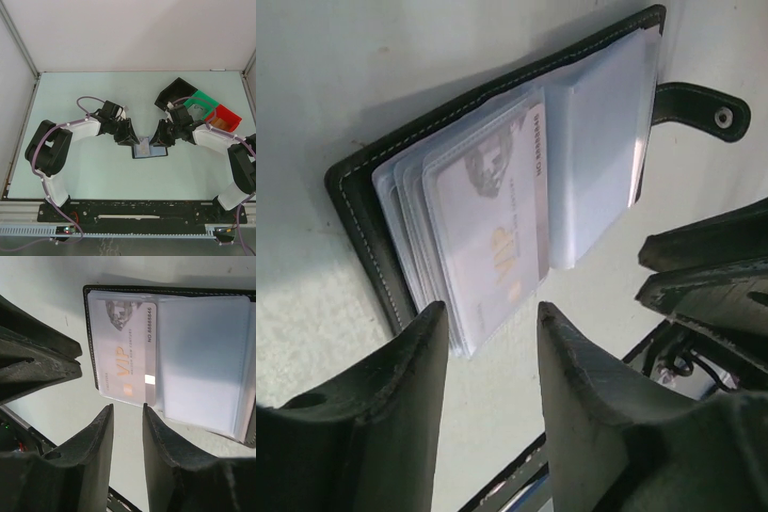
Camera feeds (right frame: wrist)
- gripper to the black wallet at pixel (x=358, y=212): go left or go right?
- Left
- How deep is the black wallet at pixel (x=358, y=212) relative to the fingertips, in the gripper's pointing direction? Give it in millimeters. Roughly is fine.
- Approx. 15 millimetres
- What forward advance puts the fingertips level with the pale credit card marked VIP at pixel (x=496, y=228)? Give it in millimeters. Roughly is fine.
- Approx. 34 millimetres
